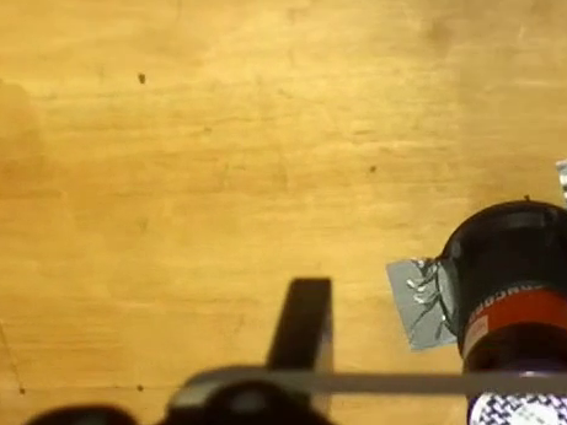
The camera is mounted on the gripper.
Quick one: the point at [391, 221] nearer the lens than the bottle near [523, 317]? no
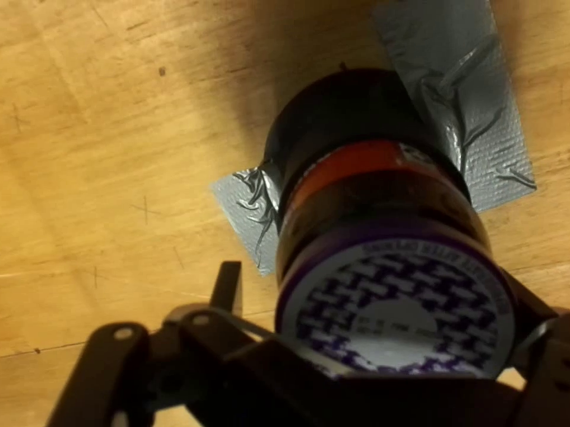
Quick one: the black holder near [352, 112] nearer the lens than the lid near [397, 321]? no
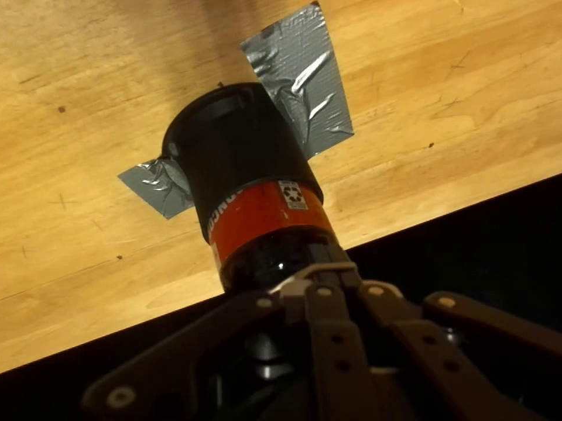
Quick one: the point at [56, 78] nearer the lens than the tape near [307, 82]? yes
